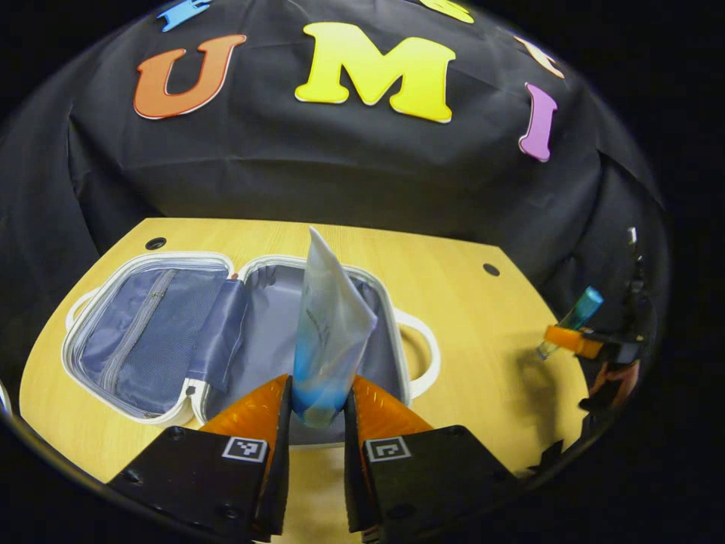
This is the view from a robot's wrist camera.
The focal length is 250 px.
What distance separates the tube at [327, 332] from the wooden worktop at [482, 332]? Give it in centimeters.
It's about 39.8 centimeters.
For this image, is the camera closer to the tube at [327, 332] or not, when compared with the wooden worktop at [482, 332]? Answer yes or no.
Yes
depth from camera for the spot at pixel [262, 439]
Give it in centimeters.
Somewhere near 6.4 centimeters.
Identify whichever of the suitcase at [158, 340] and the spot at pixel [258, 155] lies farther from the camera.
The spot at pixel [258, 155] is deeper.
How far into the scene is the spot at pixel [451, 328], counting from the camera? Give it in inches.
Somewhere near 15.5 inches.
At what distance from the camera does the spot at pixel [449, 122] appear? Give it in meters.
0.417 meters, roughly.
